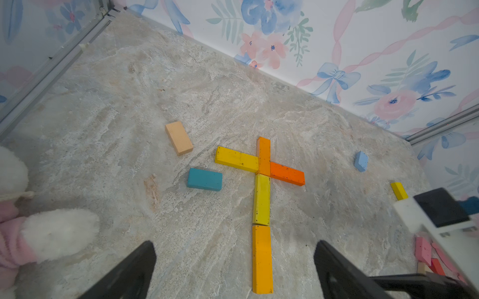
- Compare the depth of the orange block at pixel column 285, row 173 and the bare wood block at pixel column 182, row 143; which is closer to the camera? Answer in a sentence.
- In this photo, of the orange block at pixel column 285, row 173 and the bare wood block at pixel column 182, row 143, the one closer to the camera is the bare wood block.
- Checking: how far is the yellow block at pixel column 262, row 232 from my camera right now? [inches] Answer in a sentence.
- The distance between the lens and the yellow block at pixel column 262, row 232 is 11.4 inches.
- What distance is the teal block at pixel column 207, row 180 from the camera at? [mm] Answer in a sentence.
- In this image, the depth of the teal block at pixel column 207, row 180 is roughly 292 millimeters.
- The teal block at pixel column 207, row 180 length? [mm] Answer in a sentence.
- End to end, the teal block at pixel column 207, row 180 spans about 58 millimeters.
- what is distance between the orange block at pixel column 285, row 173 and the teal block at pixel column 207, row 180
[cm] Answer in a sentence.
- In the real scene, the orange block at pixel column 285, row 173 and the teal block at pixel column 207, row 180 are separated by 17.2 centimeters, point to point.
